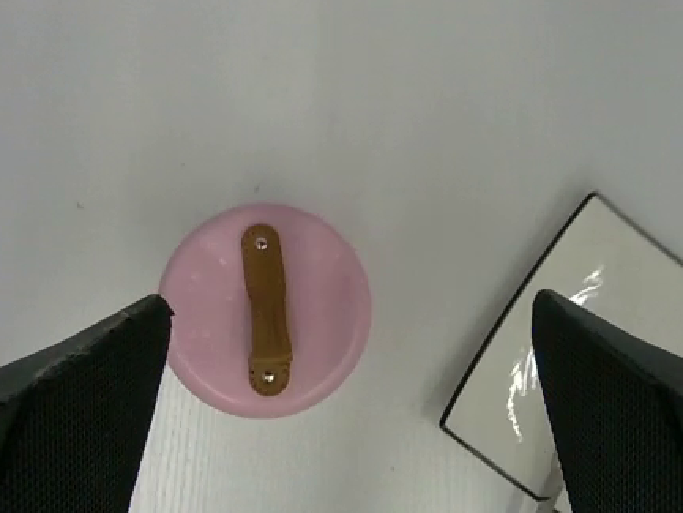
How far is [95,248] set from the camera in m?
0.451

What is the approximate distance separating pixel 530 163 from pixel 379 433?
9.43 inches

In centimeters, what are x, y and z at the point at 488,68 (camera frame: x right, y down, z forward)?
(11.9, -15.2, 49.2)

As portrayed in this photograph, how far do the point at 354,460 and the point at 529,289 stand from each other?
0.596 feet

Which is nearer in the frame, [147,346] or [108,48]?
[147,346]

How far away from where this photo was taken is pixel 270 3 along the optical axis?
1.578 feet

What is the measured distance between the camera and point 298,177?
0.470 metres

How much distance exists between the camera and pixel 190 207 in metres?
0.460

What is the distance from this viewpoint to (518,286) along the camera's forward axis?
0.477m

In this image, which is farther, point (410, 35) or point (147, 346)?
point (410, 35)

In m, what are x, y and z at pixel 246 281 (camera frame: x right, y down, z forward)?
(-0.046, 0.012, 0.301)

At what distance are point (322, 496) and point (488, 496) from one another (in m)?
0.123

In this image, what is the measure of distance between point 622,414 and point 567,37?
0.475m

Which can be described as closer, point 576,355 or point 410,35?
point 576,355

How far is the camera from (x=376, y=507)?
454mm

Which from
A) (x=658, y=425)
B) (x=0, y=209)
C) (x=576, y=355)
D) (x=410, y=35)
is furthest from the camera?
(x=410, y=35)

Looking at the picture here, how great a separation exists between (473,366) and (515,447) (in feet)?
0.225

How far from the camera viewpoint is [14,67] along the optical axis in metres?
0.458

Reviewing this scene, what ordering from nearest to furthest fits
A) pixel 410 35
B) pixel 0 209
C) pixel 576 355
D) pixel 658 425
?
pixel 658 425 < pixel 576 355 < pixel 0 209 < pixel 410 35

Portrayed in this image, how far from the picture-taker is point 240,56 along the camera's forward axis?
0.475m

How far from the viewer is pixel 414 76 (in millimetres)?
486

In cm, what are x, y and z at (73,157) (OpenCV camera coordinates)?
(-19.8, -7.4, 45.6)

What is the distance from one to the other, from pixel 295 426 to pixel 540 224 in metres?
0.242
